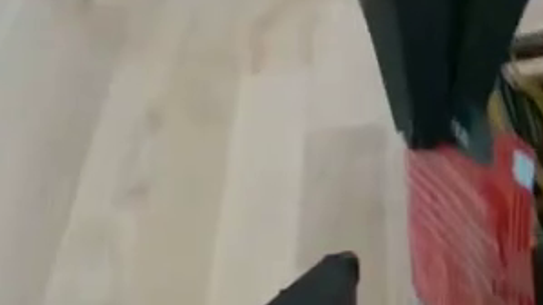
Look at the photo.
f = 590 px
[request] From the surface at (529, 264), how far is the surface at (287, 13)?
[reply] approx 34.5 cm
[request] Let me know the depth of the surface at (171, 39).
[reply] It's 43.3 cm away.
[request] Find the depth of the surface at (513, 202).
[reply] Somewhere near 9.3 cm.
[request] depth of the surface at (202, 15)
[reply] Somewhere near 43.7 cm.
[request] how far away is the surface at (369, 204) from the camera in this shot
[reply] The depth is 31.7 cm.
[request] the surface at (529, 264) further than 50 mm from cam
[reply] Yes.
